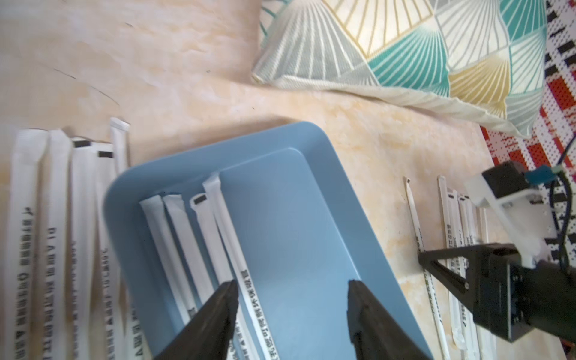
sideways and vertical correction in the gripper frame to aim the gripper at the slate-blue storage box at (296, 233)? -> right: 6 mm and down: 51 mm
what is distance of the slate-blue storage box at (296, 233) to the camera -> 205 mm
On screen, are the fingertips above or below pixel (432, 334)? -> above
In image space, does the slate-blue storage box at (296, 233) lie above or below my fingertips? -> above
